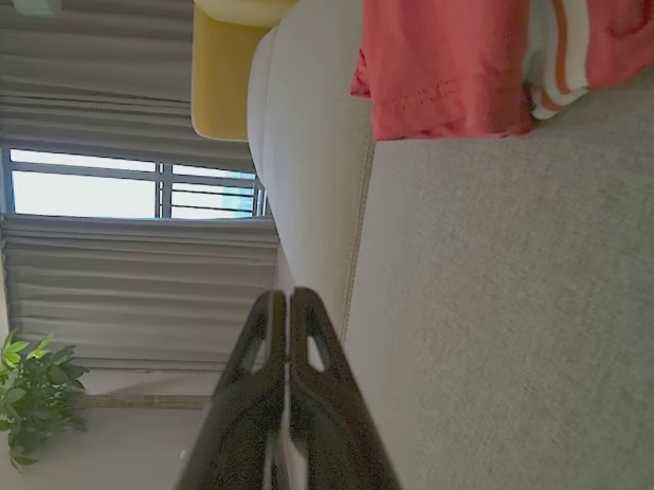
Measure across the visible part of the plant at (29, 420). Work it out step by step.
Physical size ≈ 71.4 cm
Edges: (28, 464), (32, 350)
Size in the image = sqrt((32 - 28)^2 + (464 - 350)^2) = 114 px
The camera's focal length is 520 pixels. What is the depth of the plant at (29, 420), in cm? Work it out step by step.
Depth = focal length * physical size / size in the image = 520 * 71.4 / 114 = 325.7 cm
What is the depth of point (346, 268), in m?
0.62
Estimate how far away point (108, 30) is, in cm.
336.3
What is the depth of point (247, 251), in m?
4.01
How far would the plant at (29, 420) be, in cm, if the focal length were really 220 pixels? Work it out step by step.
Depth = focal length * physical size / size in the image = 220 * 71.4 / 114 = 137.8 cm
